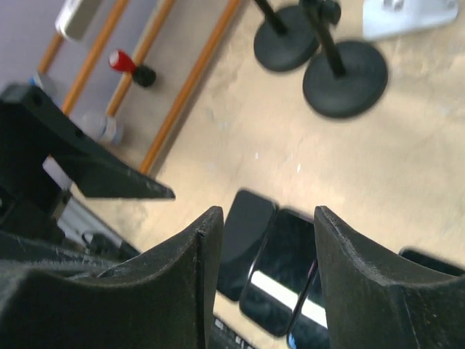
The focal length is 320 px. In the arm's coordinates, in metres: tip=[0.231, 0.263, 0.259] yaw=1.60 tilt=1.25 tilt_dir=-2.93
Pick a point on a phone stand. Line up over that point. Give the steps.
Phone stand: pixel (393, 17)
Going straight down, the gripper lands at: (374, 250)
Gap right in the picture ≈ 0.055 m
Gap up in the picture ≈ 0.288 m
Picture right, in the arm's axes = (cos(yaw), sin(yaw)) = (cos(1.60), sin(1.60)) = (-0.029, 1.000)
Picture up, in the arm's axes = (-sin(yaw), cos(yaw)) = (-1.000, -0.029)
Move = gap right * picture right + gap up * picture up = 0.055 * (-0.029, 1.000) + 0.288 * (-1.000, -0.029) = (-0.290, 0.047) m
New position = tip + move = (0.231, 0.263) + (-0.290, 0.047) = (-0.059, 0.310) m
Distance to move = sqrt((-0.290)^2 + 0.047^2) = 0.294 m
Lined up before the move (within 0.02 m)? 0.294 >= 0.02, so no
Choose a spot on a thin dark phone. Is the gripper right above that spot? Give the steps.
Thin dark phone: pixel (275, 289)
Going straight down, the gripper lands at: (374, 250)
Gap right in the picture ≈ -0.122 m
Gap up in the picture ≈ -0.042 m
Picture right, in the arm's axes = (cos(yaw), sin(yaw)) = (cos(1.60), sin(1.60)) = (-0.029, 1.000)
Picture up, in the arm's axes = (-sin(yaw), cos(yaw)) = (-1.000, -0.029)
Move = gap right * picture right + gap up * picture up = -0.122 * (-0.029, 1.000) + (-0.042) * (-1.000, -0.029) = (0.046, -0.121) m
New position = tip + move = (0.231, 0.263) + (0.046, -0.121) = (0.277, 0.142) m
Distance to move = sqrt(0.046^2 + (-0.121)^2) = 0.129 m
Lined up (within 0.02 m)? 0.129 >= 0.02, so no
